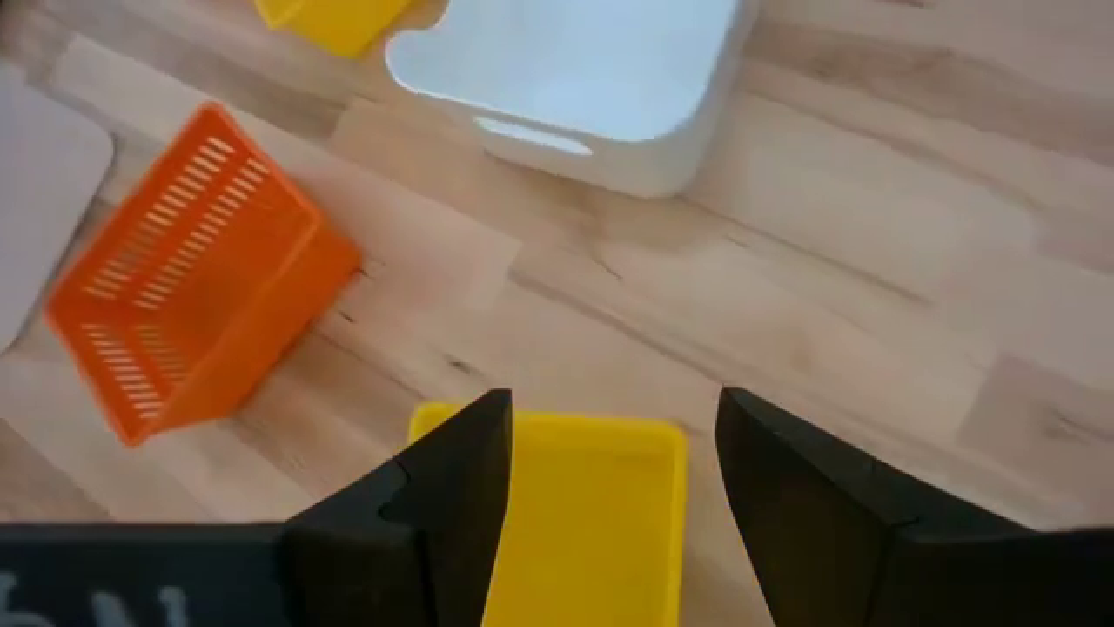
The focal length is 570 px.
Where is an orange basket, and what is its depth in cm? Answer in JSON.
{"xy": [218, 262], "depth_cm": 35.9}
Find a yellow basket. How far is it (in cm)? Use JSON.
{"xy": [585, 573], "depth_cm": 26.3}
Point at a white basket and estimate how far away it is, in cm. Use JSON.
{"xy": [585, 80], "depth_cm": 30.3}
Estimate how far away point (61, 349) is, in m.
0.39
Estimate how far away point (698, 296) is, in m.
0.27
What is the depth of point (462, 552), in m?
0.07
